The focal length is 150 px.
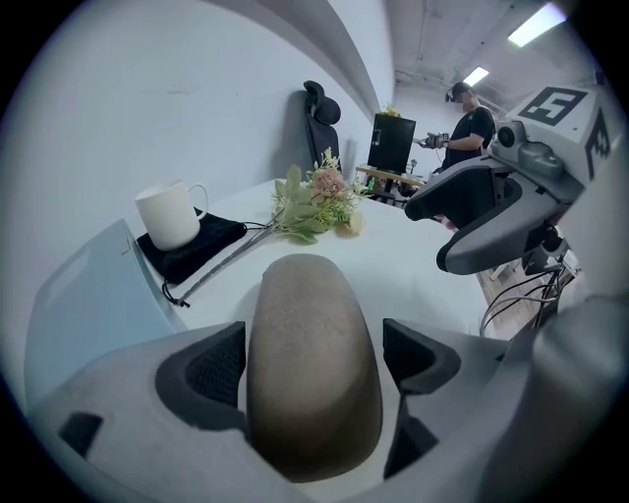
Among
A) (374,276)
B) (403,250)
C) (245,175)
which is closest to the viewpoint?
(374,276)

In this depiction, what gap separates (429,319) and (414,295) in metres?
0.04

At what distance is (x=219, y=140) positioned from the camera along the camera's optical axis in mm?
313

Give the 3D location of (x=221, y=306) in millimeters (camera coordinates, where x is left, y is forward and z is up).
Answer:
(96, 132, -59)

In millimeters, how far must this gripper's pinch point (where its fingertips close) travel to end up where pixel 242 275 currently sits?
112

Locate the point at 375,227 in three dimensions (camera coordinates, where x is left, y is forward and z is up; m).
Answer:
(-0.122, 0.283, 0.043)

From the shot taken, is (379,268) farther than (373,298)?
Yes

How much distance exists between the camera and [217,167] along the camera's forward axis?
1.127 feet

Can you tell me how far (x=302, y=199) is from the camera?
0.20m

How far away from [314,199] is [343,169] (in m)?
1.42

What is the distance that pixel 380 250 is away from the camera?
226 mm

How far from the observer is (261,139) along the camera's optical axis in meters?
0.44

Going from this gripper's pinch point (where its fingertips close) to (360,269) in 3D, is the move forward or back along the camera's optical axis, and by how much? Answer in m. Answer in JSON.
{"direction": "forward", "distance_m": 0.080}

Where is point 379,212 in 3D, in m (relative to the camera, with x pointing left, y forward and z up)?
(-0.162, 0.348, 0.091)

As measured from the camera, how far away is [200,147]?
274mm

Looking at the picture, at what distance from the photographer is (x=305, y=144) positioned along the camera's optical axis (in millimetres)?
676

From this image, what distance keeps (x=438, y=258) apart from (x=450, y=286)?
15.1cm

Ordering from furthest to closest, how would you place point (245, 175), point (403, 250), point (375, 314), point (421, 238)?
point (245, 175), point (421, 238), point (403, 250), point (375, 314)

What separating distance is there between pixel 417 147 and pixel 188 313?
433.3 centimetres

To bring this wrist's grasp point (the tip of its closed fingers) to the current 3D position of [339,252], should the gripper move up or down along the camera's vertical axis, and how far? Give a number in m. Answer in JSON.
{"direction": "up", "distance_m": 0.047}

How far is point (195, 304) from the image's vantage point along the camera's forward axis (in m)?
0.13

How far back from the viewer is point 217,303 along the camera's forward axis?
0.13m

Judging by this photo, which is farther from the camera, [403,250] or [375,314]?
[403,250]

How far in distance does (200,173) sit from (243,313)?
1.273ft

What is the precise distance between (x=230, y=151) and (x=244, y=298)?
17.29 inches

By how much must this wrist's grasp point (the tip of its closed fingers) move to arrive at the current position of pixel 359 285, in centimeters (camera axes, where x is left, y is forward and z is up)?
(-4.5, 6.0, 1.0)

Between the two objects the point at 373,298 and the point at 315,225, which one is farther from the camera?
the point at 315,225
